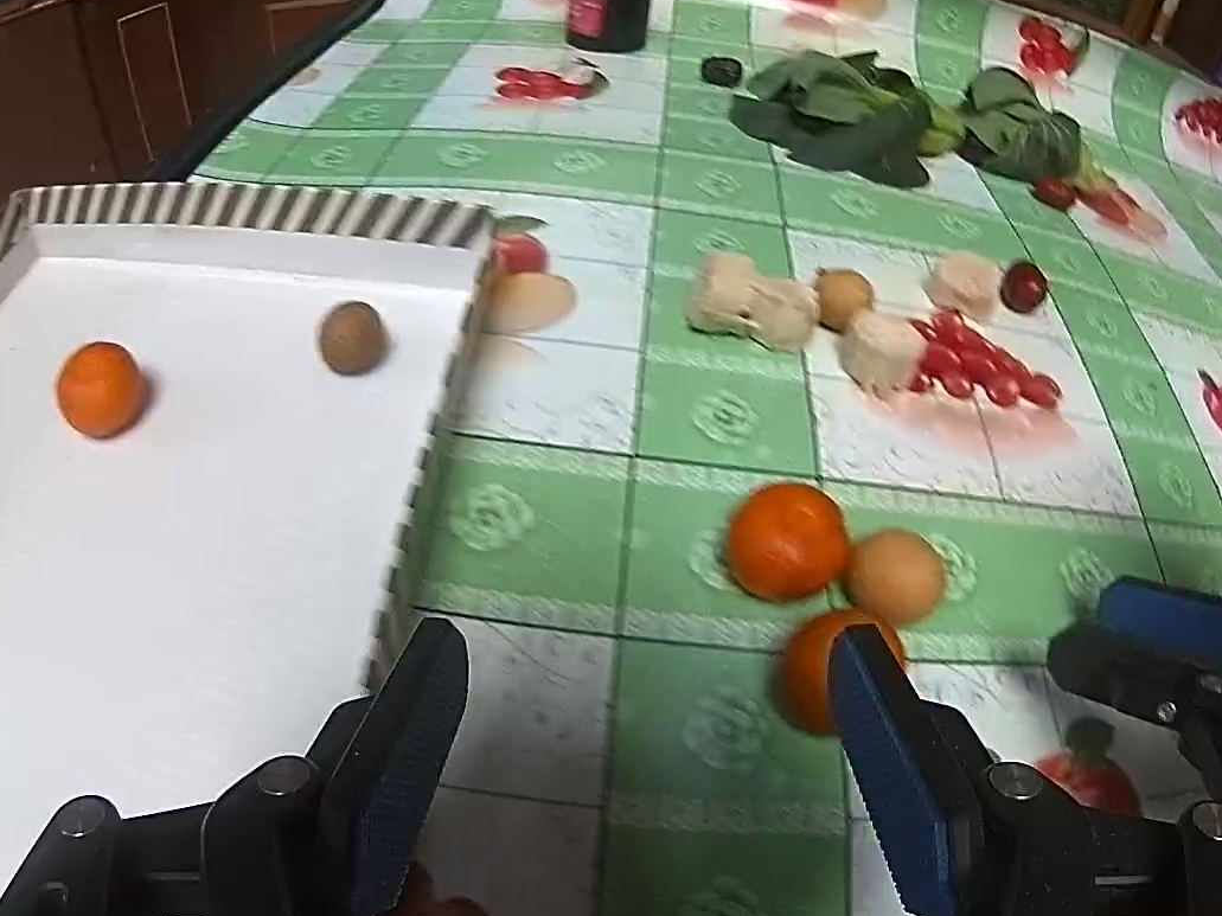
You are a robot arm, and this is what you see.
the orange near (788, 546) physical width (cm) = 3.2
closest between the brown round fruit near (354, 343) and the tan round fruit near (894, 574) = tan round fruit
